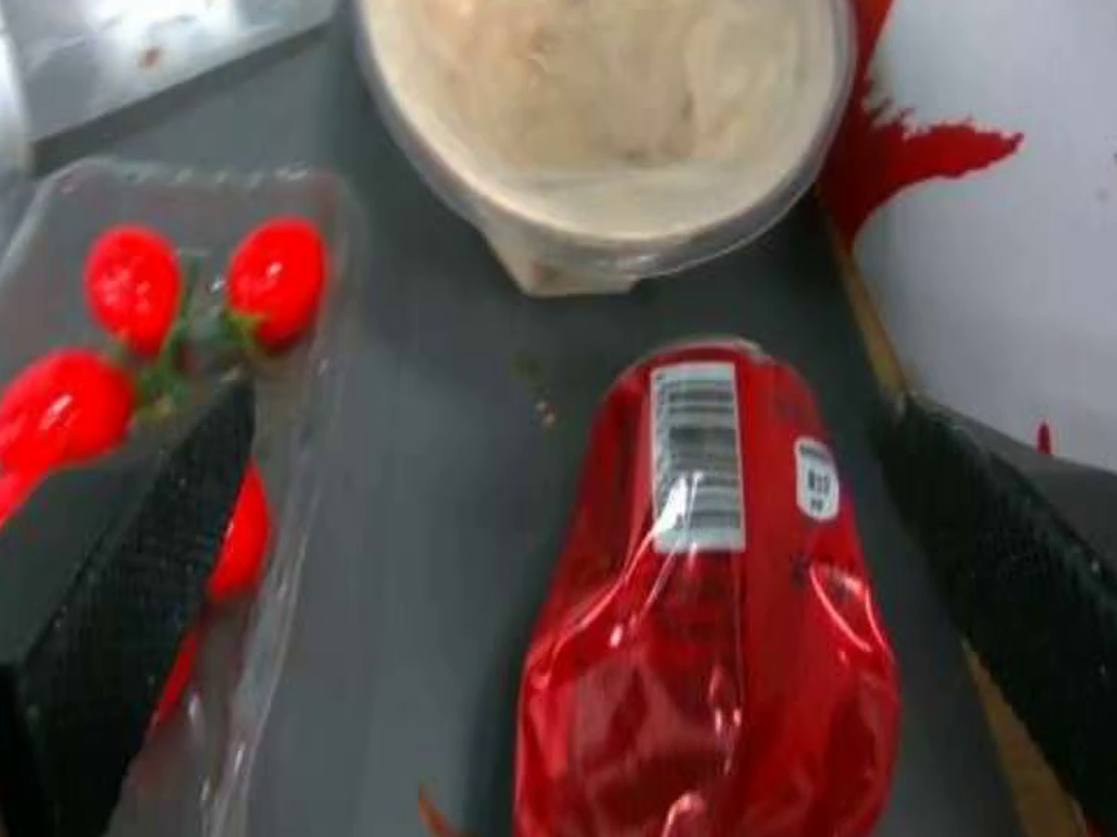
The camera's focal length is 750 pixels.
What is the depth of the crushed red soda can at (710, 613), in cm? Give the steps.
Physical size ≈ 6.7 cm
Endpoints: (542, 611), (876, 615)
Size in the image = √((876 − 542)² + (615 − 611)²) = 334 px
Distance from the camera = focal length × physical size ÷ size in the image = 750 × 6.7 ÷ 334 = 15.0 cm
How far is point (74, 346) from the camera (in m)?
0.224
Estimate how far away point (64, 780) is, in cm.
7.2
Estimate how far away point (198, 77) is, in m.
0.306
